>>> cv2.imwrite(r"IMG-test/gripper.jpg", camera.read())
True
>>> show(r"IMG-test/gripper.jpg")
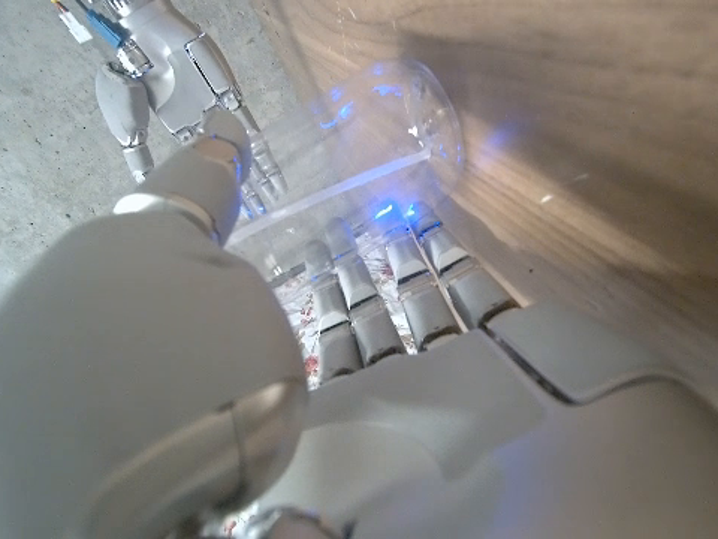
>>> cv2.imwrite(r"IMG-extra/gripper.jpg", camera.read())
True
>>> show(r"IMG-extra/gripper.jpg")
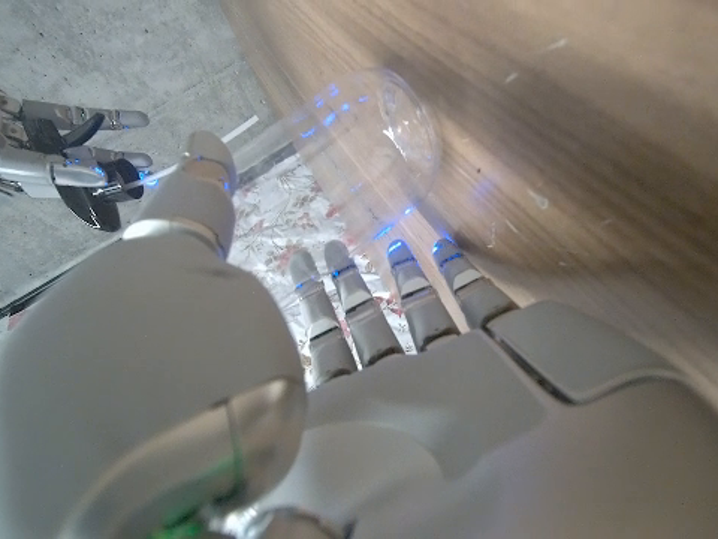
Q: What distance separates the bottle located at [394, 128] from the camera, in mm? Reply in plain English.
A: About 144 mm.
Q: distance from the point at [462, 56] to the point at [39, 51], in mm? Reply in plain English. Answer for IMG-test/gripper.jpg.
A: I'd say 871 mm.
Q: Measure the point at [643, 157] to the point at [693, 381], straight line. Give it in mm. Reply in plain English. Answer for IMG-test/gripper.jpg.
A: Straight line: 56 mm.
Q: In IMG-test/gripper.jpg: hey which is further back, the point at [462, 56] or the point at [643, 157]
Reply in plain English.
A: I think the point at [462, 56].
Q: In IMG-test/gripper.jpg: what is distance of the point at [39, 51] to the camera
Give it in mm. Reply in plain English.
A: About 652 mm.
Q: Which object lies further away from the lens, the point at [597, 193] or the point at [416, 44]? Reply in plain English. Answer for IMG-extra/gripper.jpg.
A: The point at [416, 44] is more distant.
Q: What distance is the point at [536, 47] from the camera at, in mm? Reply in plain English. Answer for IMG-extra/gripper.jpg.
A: Close to 80 mm.
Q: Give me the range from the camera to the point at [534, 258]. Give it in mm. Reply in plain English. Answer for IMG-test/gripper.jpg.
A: Its depth is about 124 mm.
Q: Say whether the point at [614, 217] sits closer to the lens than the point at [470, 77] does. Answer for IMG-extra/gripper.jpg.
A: yes
